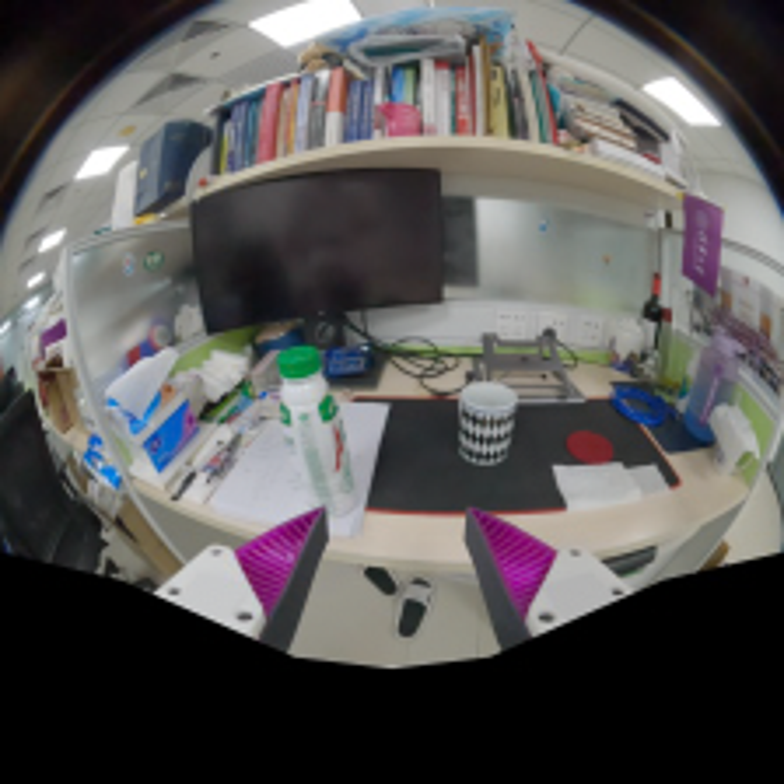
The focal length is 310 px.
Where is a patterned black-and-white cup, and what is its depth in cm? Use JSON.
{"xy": [488, 425], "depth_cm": 38.5}
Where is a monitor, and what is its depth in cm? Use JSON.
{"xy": [320, 246], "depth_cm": 58.3}
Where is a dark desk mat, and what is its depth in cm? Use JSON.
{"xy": [554, 456], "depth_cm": 41.1}
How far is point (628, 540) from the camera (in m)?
0.248
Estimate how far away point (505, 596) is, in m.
0.073
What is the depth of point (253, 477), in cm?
40.7
